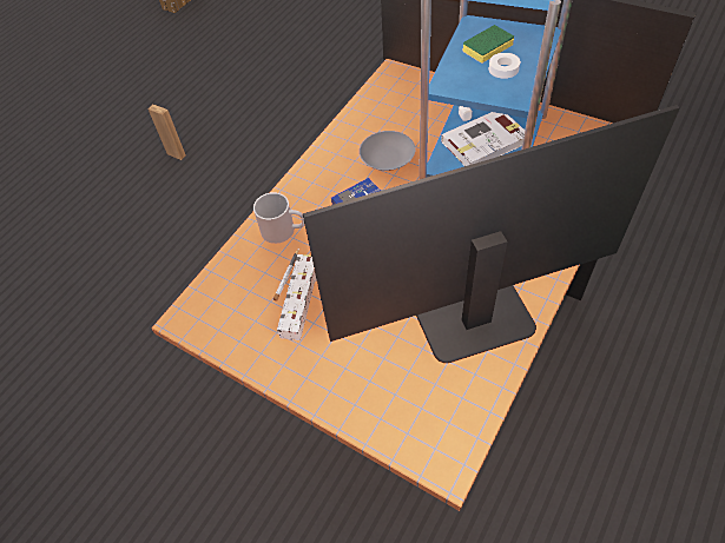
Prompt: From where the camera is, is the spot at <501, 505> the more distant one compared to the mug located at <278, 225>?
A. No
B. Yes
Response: B.

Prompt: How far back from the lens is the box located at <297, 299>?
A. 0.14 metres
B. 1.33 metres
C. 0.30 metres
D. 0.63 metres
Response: B.

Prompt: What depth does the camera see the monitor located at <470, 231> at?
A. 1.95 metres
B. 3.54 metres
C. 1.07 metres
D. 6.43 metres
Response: C.

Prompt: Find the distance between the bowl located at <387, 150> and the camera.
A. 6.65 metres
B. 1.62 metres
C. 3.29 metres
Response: B.

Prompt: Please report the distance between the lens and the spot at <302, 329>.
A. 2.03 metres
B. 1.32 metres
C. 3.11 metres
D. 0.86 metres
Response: B.

